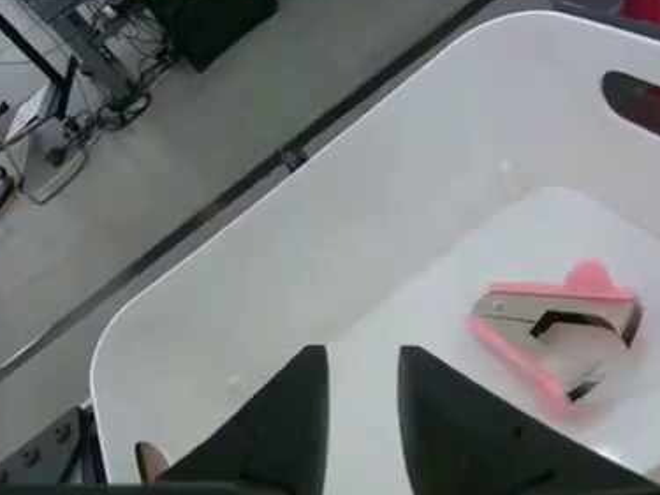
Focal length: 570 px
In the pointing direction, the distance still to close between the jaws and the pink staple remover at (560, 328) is 7.3 centimetres.
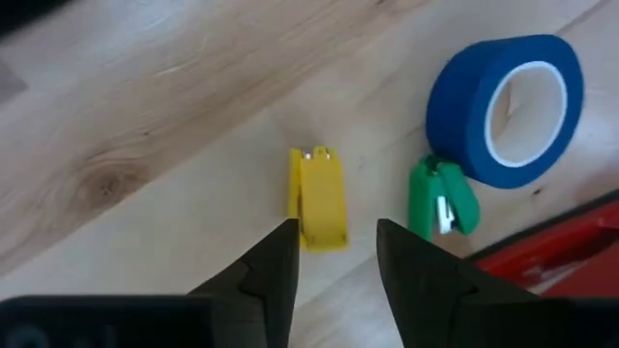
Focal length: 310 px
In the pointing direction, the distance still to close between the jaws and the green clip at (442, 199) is 3.1 centimetres.
